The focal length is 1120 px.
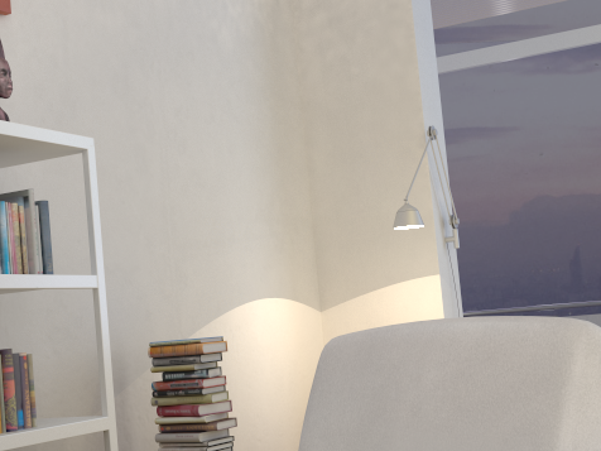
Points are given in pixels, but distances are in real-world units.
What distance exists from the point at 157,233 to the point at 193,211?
1.19 ft

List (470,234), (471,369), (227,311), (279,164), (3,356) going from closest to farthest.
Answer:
(471,369) < (3,356) < (227,311) < (279,164) < (470,234)

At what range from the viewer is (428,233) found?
617cm

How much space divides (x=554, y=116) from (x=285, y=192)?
318 inches

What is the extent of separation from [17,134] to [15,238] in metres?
0.32

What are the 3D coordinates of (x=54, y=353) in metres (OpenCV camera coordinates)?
(-0.92, 0.48, 4.12)

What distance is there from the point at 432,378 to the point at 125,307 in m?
2.63

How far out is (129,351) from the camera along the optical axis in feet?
15.0

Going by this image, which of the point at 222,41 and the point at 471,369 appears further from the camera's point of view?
the point at 222,41

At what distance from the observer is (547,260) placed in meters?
13.3

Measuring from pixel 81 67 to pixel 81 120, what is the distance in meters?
0.23

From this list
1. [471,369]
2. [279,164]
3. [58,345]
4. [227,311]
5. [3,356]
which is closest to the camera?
[471,369]

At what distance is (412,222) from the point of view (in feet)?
18.1

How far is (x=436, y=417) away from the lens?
82.7 inches

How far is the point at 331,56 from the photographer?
21.2ft

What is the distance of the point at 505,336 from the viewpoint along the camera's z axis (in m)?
2.09

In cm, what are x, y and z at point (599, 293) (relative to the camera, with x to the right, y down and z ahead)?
(345, 80, 1347)

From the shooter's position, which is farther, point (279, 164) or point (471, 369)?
point (279, 164)

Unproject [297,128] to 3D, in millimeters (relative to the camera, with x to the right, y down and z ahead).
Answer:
(-22, -554, 6425)

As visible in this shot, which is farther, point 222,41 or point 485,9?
point 485,9

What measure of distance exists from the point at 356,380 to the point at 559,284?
11.4 meters

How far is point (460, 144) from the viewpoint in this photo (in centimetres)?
1323

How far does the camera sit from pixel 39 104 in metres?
4.23
